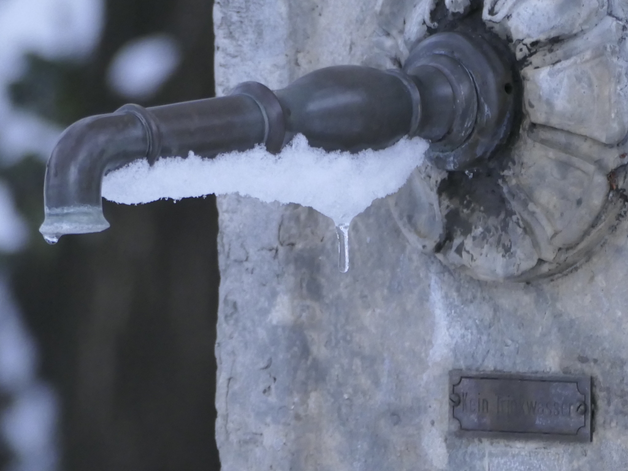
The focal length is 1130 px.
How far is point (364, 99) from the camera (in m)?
0.673
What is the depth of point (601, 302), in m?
0.711
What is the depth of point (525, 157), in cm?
71.7
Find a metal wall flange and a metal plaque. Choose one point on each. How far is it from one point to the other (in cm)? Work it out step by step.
Metal wall flange: at (470, 95), depth ≈ 70.6 cm
Metal plaque: at (521, 406), depth ≈ 75.2 cm
Difference in the image plane ≈ 20.5 cm
Depth difference = 75.2 - 70.6 = 4.6 cm
Distance = sqrt(difference in the image plane^2 + depth difference^2) = sqrt(20.5^2 + 4.6^2) = 21.0 cm
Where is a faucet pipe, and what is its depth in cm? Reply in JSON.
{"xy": [265, 124], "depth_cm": 64.0}
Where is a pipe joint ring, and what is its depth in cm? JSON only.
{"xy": [267, 113], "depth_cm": 64.1}
